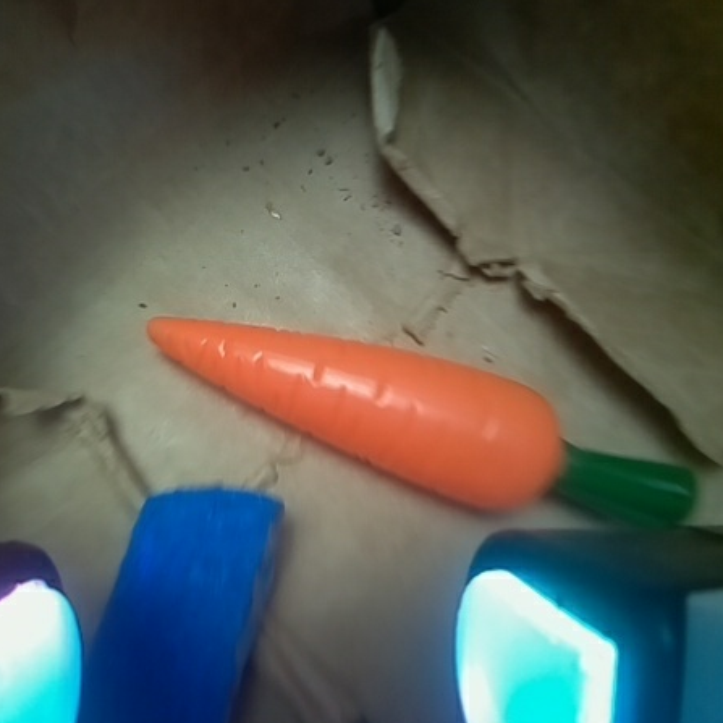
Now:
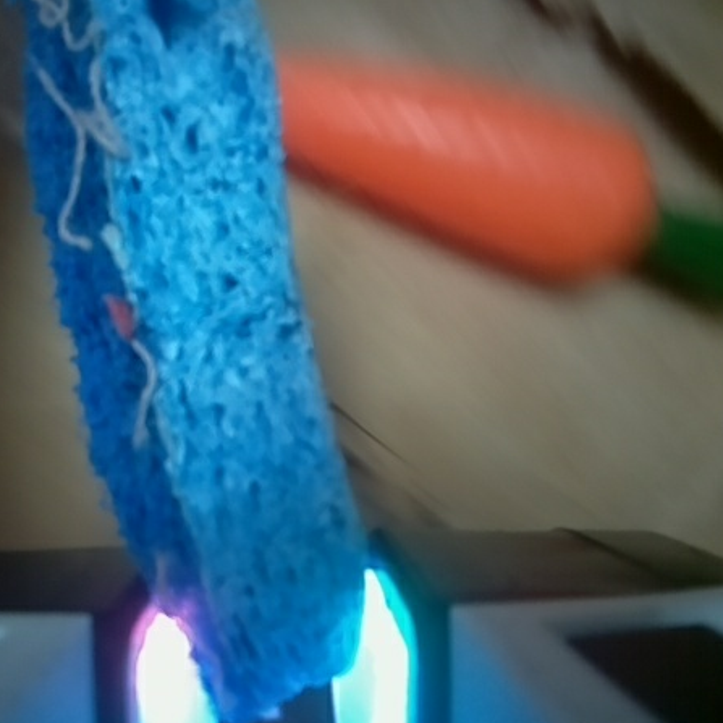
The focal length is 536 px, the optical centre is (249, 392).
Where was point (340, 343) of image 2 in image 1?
hidden
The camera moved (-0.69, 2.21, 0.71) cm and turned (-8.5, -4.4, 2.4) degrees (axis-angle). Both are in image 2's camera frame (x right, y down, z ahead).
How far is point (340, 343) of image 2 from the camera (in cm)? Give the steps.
Same point in image 1: hidden, so can't triangulate
Depth by eye ≈ 12.2 cm
